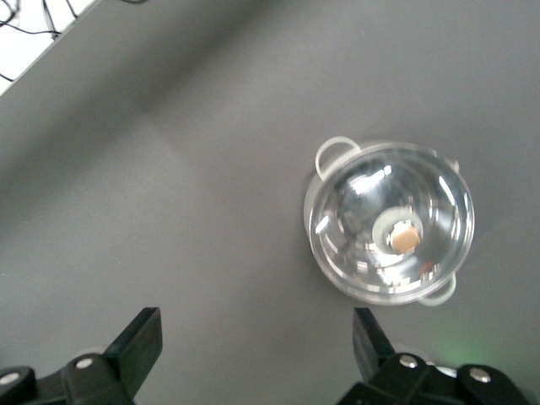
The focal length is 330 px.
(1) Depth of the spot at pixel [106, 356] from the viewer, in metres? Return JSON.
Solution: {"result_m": 0.117}
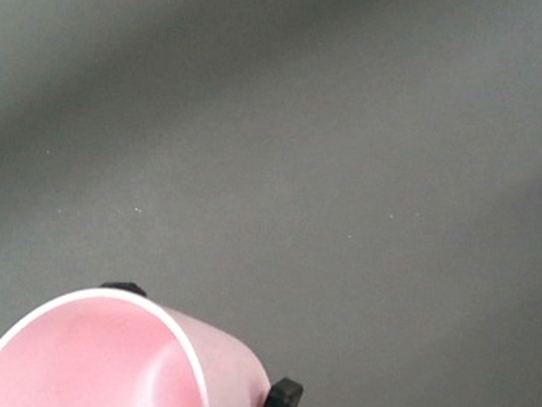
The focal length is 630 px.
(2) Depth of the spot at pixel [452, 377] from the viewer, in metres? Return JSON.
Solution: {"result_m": 0.574}
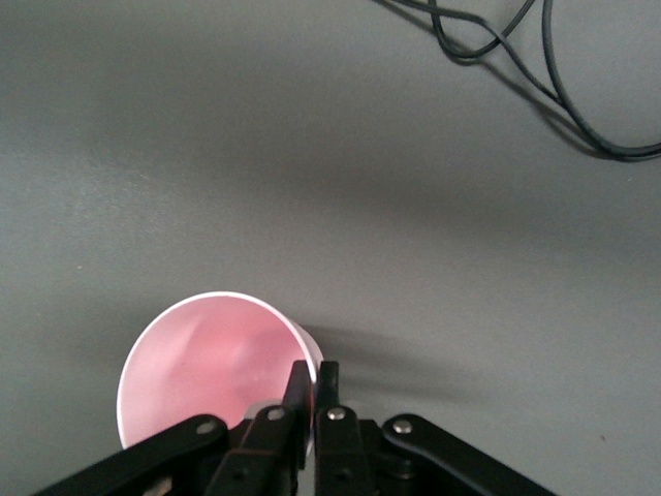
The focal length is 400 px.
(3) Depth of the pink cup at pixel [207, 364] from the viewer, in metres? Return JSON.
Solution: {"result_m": 0.189}
